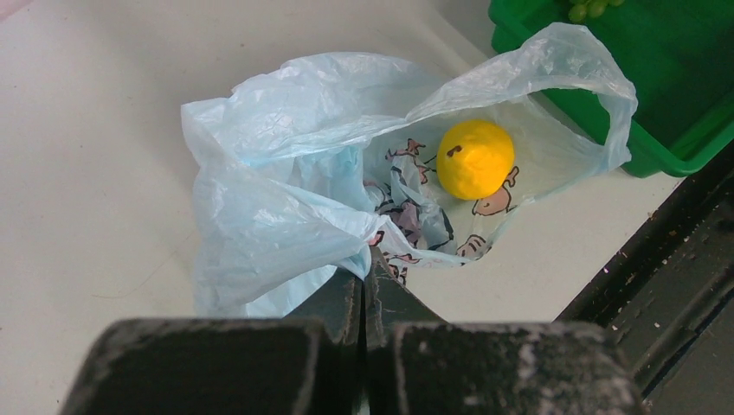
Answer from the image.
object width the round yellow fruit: 2.8 in.
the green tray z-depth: 15.8 in.
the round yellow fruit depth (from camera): 12.6 in.
